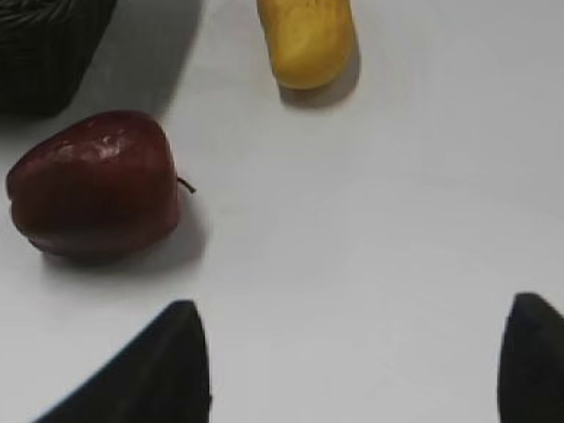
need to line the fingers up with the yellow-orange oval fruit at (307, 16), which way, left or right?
left

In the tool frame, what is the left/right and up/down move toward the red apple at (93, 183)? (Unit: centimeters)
left 12.2 cm, down 5.6 cm

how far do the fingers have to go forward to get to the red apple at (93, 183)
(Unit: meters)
about 0.216 m

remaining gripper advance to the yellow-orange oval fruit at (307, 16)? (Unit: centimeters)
about 36.3 cm

